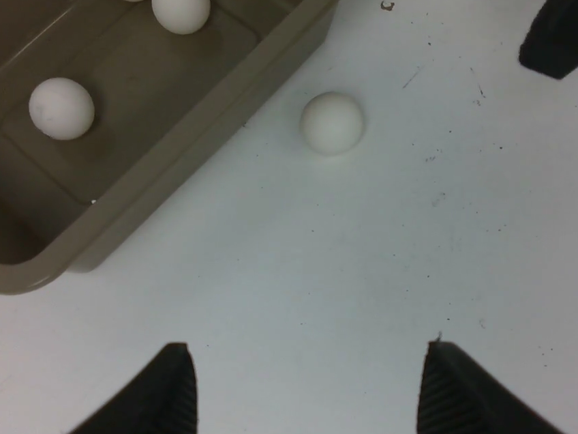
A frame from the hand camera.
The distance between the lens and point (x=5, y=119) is 17 inches.
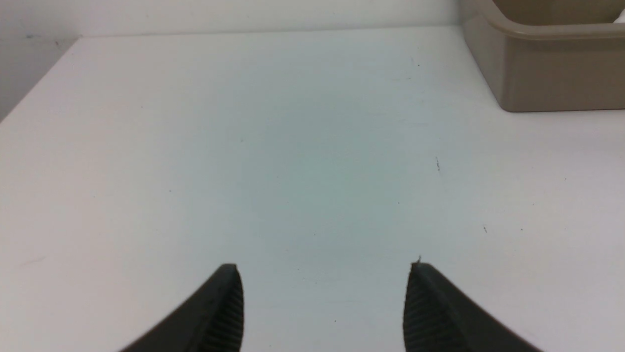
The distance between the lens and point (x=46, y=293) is 11 inches.
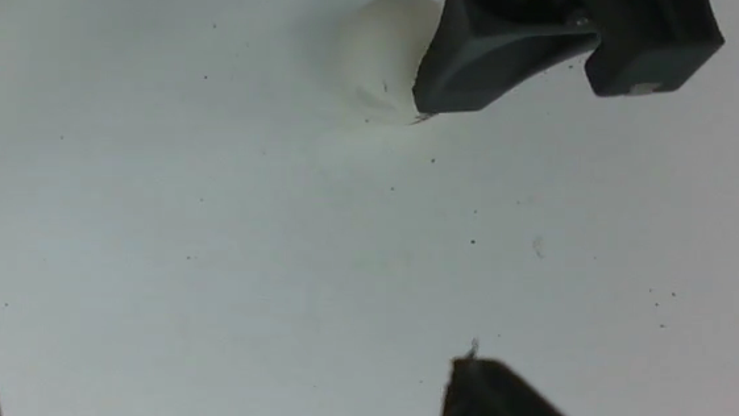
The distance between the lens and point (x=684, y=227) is 15 inches.
